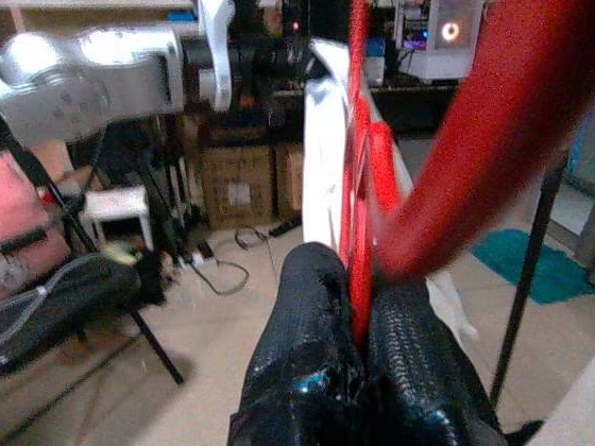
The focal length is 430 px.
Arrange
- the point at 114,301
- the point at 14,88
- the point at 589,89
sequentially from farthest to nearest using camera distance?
the point at 114,301 → the point at 14,88 → the point at 589,89

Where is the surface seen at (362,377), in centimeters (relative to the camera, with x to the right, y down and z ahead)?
(0.9, 2.2, 6.2)

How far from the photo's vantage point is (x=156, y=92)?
299 mm

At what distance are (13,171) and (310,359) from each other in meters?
1.049

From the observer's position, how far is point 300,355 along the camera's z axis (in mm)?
61

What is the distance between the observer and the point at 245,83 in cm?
31.3

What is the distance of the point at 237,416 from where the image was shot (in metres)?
0.061

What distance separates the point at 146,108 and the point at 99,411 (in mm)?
967

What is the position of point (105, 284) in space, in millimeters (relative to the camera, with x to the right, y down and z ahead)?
(-381, 121, 868)

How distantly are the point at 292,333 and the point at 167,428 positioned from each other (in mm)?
1057

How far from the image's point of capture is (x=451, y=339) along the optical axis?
6.8 centimetres

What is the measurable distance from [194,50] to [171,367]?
37.16 inches

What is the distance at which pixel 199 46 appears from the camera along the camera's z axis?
0.293 m

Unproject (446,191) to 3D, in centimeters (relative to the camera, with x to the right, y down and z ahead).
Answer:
(2.0, -0.4, 5.7)

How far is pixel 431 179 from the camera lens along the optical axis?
0.060 meters

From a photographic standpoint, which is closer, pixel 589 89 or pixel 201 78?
pixel 589 89

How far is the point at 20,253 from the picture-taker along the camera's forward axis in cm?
90.4

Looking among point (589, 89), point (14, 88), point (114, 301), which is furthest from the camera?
point (114, 301)

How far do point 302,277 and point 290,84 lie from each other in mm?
272

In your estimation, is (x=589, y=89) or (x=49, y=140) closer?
(x=589, y=89)

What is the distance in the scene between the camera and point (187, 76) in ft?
0.986

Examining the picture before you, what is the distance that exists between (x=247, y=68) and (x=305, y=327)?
0.275 meters

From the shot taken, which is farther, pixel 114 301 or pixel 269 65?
pixel 114 301
